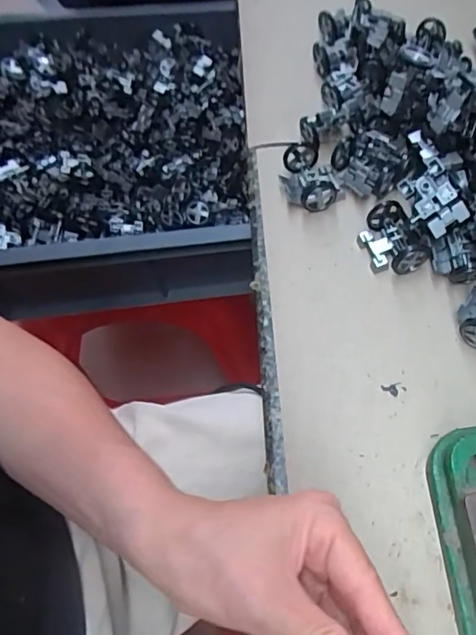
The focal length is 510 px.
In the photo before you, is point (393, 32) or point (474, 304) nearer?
point (474, 304)

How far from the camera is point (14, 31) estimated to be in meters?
0.796

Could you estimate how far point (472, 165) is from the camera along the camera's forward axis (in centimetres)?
35.9

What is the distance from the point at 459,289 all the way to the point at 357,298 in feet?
0.241

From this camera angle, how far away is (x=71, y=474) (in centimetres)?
28.8

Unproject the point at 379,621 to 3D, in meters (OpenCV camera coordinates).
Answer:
(0.057, 0.123, 0.192)

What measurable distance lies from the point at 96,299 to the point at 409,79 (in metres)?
0.444

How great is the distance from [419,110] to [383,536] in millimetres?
318

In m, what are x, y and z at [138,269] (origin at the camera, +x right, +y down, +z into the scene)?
(-0.109, -0.054, 0.663)

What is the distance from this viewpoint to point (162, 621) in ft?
1.421

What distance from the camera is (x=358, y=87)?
436mm

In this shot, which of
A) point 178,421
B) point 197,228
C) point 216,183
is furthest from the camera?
point 216,183

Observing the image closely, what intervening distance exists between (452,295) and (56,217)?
451mm

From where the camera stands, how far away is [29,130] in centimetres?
67.2

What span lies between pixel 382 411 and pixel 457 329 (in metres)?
0.078

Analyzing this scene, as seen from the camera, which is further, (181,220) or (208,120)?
(208,120)

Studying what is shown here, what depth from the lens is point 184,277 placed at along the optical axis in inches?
25.92

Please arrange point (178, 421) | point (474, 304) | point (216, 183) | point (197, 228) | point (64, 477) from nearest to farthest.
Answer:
point (64, 477), point (474, 304), point (178, 421), point (197, 228), point (216, 183)

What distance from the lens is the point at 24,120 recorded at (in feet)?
2.240

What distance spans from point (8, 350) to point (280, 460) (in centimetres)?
17.7

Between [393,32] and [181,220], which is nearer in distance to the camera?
[393,32]

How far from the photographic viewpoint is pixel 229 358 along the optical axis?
2.712ft

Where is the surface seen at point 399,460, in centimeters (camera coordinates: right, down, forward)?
(9.7, 8.7, 28.9)
